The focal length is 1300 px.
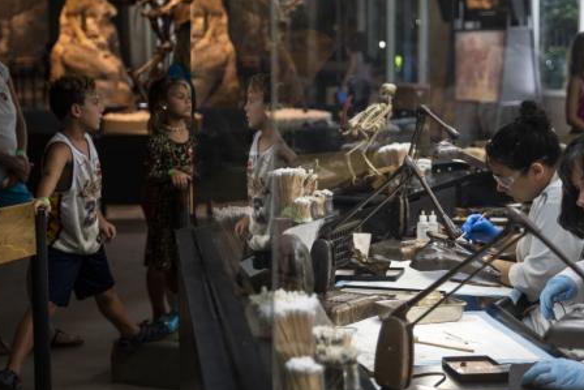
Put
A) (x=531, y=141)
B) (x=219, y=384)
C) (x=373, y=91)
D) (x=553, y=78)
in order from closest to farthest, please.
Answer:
(x=219, y=384), (x=531, y=141), (x=373, y=91), (x=553, y=78)

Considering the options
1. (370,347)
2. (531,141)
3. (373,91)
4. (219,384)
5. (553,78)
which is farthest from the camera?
(553,78)

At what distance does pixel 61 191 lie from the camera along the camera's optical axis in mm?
5414

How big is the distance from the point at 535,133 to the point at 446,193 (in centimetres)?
143

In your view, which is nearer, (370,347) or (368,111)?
(370,347)

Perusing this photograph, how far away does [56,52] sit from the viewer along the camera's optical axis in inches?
513

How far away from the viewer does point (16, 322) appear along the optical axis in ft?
24.4

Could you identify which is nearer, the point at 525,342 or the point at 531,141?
the point at 525,342

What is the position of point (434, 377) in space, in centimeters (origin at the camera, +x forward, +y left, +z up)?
(316, -35, -44)

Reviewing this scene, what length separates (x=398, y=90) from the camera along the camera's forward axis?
6.83m

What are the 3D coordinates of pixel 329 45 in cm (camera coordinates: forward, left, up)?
(457, -13, 52)

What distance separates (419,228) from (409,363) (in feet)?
7.67

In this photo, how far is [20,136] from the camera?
20.5 feet

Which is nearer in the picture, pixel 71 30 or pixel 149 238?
pixel 149 238

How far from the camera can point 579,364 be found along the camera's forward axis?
3.11 m

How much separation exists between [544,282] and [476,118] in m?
5.52

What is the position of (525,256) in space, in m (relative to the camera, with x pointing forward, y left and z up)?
(4.89, -0.87, -0.23)

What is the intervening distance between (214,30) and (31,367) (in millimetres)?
2515

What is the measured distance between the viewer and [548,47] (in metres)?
12.4

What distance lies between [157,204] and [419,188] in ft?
4.57

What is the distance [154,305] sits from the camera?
6131 mm

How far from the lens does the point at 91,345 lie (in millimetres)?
6788

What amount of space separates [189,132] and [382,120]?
0.95 meters
